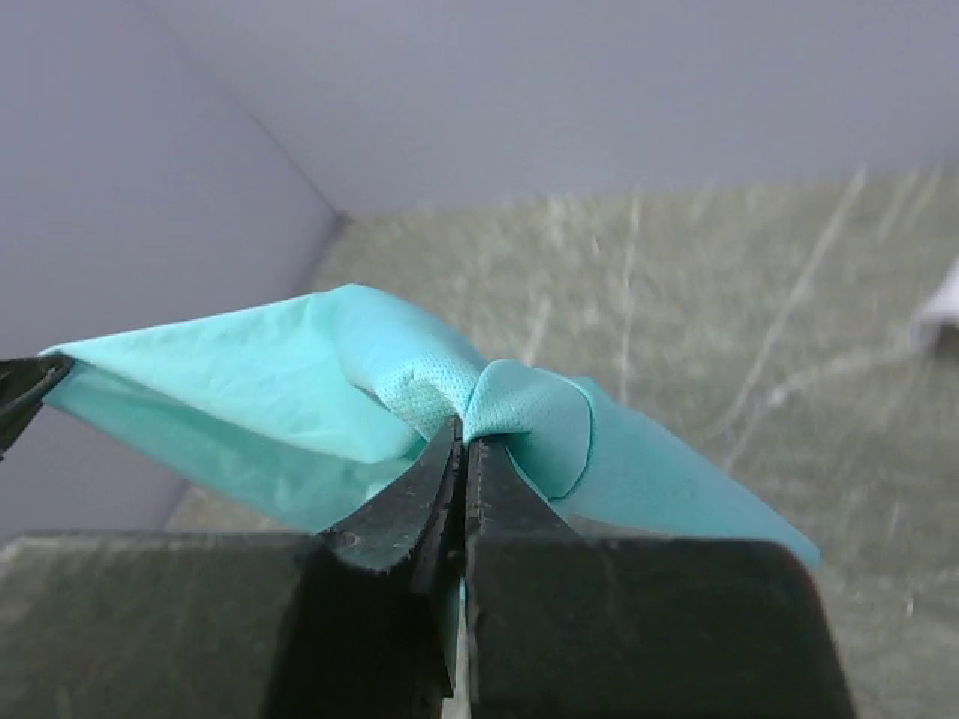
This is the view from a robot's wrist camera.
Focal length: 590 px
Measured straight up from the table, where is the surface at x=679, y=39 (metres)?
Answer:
0.186 m
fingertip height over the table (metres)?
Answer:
0.394 m
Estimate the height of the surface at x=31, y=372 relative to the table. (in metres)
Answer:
0.351 m
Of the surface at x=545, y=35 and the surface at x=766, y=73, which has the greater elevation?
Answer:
the surface at x=545, y=35
